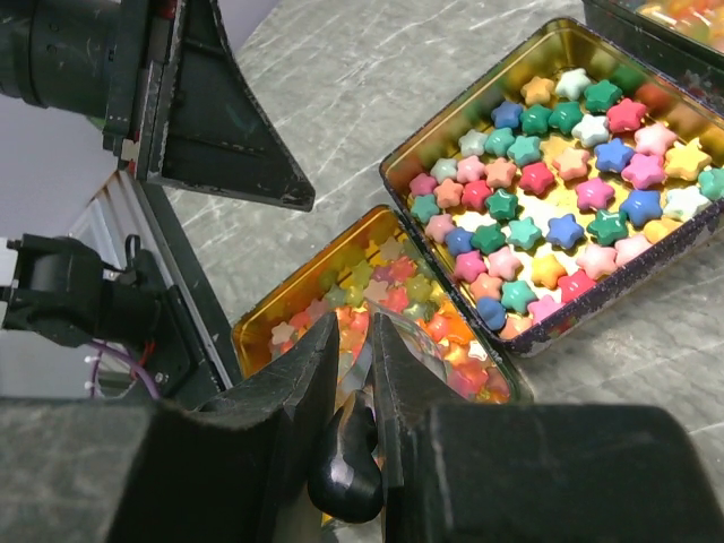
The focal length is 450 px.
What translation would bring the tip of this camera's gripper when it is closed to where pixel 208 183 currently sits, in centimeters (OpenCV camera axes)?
(-7.2, -5.9, 6.1)

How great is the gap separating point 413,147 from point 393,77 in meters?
0.142

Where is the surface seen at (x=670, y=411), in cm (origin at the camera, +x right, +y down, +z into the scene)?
(16.8, 8.0, 24.6)

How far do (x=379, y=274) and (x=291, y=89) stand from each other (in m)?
0.287

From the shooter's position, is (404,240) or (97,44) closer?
(97,44)

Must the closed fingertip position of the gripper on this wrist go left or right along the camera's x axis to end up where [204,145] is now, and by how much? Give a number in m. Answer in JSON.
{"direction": "left", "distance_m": 0.072}

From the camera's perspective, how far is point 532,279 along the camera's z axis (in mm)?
294

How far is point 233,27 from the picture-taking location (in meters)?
0.617

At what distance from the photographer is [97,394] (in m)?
0.506

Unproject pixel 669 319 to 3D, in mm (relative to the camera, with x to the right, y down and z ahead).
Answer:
(177, 30, 260)

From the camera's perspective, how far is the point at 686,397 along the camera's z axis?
24.5 cm

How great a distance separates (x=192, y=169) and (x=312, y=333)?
123 mm

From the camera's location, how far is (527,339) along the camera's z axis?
10.01 inches

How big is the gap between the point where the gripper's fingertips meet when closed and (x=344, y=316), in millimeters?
217

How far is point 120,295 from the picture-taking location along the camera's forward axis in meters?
0.447

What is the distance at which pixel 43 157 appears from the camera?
0.604 metres

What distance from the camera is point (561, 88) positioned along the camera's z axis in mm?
325

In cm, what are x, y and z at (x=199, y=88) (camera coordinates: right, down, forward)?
(-7.7, -8.1, 19.8)

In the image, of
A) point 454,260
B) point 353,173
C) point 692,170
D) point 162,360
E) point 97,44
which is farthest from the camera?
point 162,360

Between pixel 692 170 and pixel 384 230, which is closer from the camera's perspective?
pixel 692 170

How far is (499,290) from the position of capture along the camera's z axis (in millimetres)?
304

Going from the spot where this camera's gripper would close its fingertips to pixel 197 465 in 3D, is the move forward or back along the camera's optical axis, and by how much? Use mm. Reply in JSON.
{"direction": "back", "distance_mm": 109}

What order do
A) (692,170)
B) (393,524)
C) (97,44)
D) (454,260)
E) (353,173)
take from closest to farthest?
(393,524) < (97,44) < (692,170) < (454,260) < (353,173)

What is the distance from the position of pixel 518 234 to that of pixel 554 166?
0.188 feet

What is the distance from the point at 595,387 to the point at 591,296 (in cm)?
6.4

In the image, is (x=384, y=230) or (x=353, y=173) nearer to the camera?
(x=384, y=230)

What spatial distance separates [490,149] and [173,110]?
0.759ft
